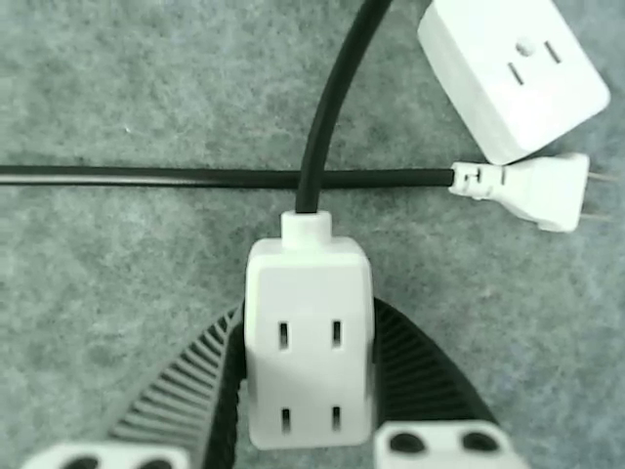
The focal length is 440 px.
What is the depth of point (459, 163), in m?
0.131
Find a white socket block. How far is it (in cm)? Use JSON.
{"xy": [308, 342], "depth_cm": 10.2}
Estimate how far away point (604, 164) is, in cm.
14.5
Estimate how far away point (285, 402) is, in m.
0.104
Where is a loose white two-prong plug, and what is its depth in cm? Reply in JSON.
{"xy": [537, 189], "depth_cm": 13.1}
